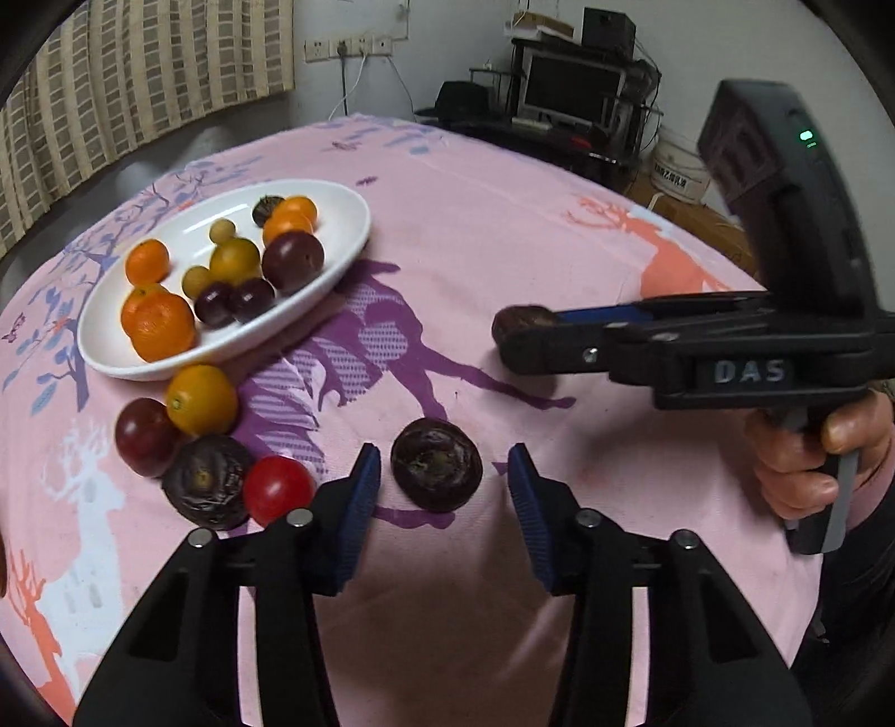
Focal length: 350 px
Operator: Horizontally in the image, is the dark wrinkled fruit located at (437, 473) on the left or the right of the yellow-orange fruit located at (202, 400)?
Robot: Right
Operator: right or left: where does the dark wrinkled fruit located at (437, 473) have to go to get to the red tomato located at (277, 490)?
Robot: Left
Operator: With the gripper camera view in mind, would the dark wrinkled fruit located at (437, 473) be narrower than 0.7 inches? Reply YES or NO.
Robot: NO
